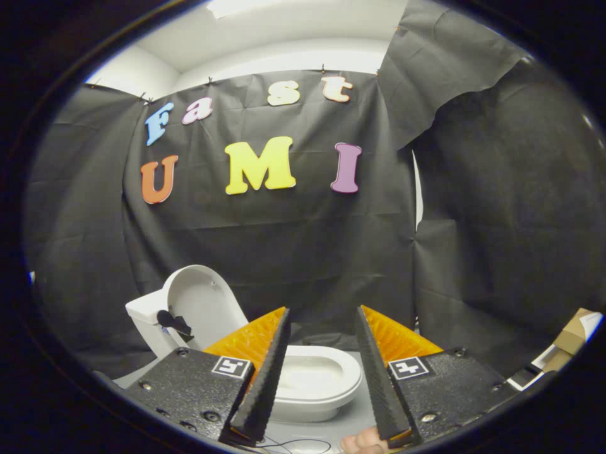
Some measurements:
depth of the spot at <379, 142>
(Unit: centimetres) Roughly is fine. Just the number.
97

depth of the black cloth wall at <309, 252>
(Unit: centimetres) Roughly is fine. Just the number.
112

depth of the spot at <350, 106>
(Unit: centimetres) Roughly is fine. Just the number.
98

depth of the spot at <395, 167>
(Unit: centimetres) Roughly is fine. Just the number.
94

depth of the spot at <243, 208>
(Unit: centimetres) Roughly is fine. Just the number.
105

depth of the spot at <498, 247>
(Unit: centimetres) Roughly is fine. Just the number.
39

